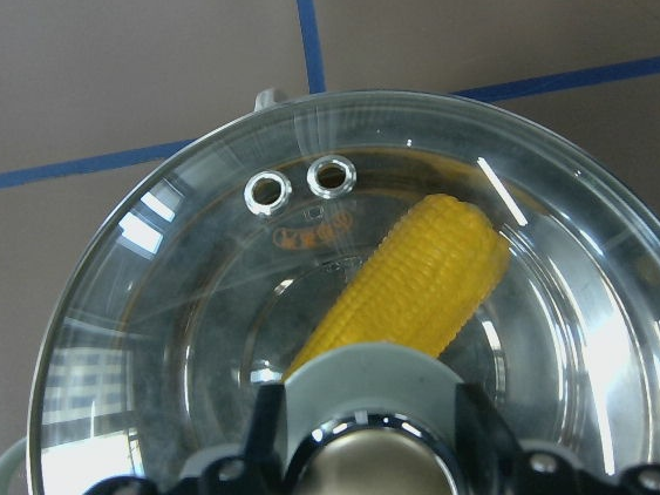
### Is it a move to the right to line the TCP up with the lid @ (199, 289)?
no

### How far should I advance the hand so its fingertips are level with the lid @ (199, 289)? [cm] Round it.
roughly 8 centimetres

